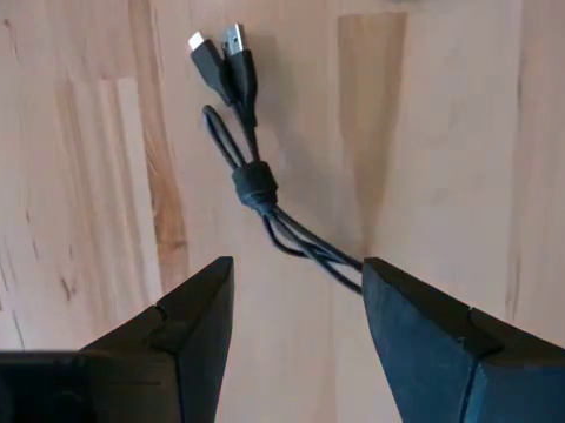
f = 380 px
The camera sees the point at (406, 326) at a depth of 7.8 centimeters.
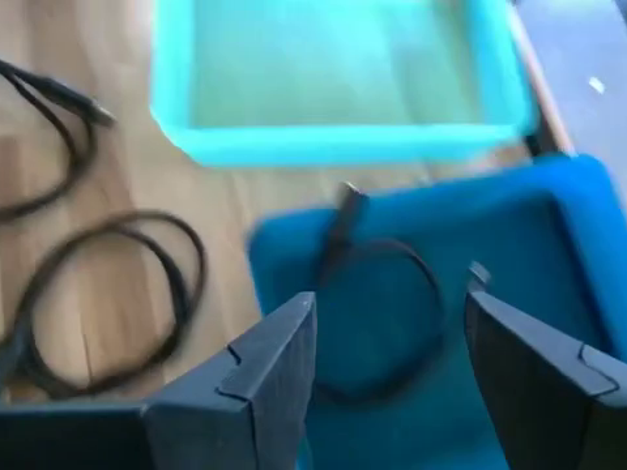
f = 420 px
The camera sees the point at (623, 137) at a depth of 126.1 centimeters.
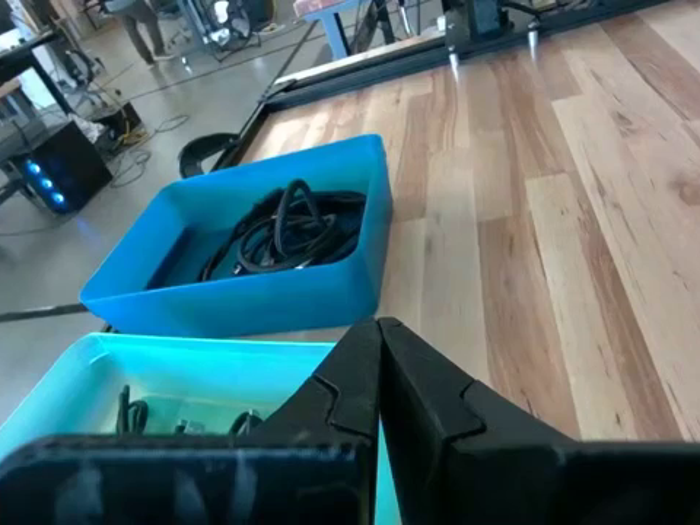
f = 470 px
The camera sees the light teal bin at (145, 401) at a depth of 35.7 centimeters.
